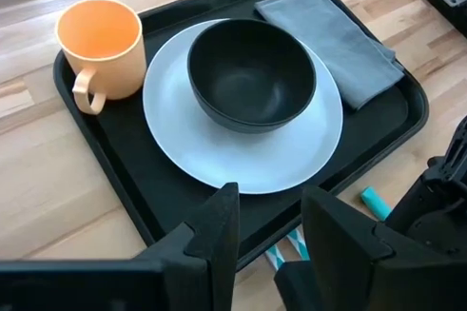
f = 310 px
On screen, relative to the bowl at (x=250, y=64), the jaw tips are lower.
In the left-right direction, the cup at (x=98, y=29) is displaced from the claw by 181 millimetres left.
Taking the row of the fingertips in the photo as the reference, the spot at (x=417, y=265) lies below it.
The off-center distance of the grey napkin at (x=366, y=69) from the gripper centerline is 177 millimetres right.
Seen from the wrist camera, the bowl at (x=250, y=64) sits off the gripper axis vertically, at 13 millimetres up.
